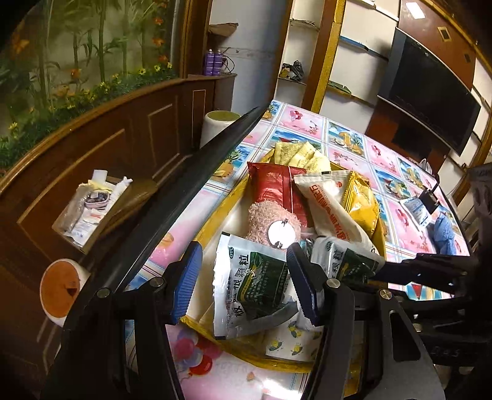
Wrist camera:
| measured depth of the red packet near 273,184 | 223 mm |
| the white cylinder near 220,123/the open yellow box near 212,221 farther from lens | The white cylinder |
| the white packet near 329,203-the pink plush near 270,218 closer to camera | The pink plush |
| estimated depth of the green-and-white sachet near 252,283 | 124 mm |
